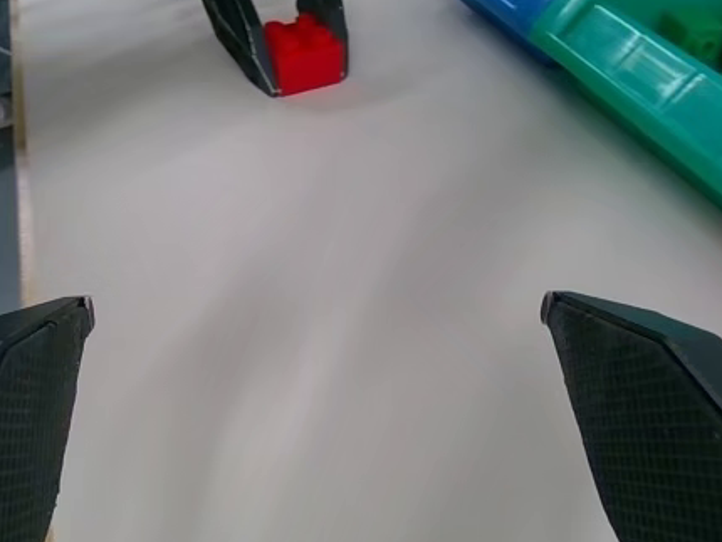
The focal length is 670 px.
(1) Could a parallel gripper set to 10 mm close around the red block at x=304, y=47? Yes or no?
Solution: No
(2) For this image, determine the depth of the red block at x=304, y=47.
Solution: 287 mm
